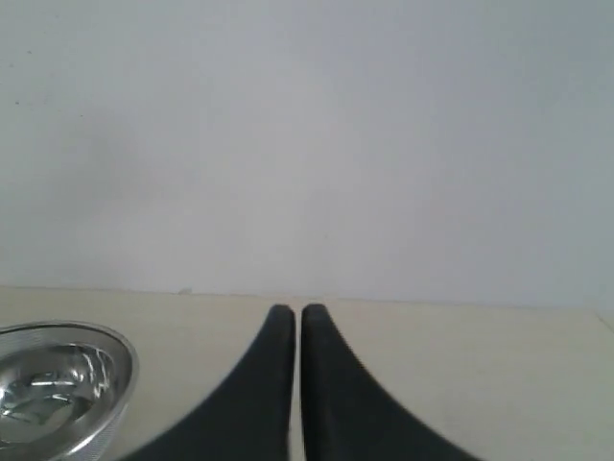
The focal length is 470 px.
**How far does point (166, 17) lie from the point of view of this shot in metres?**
About 0.583 metres

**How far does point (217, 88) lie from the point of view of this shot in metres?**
About 0.604 metres

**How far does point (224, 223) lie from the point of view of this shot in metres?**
About 0.664 metres

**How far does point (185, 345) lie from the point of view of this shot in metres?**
About 0.573 metres

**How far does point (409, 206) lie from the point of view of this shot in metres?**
About 0.633 metres

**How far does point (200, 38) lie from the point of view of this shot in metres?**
About 0.587 metres

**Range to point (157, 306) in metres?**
About 0.663 metres

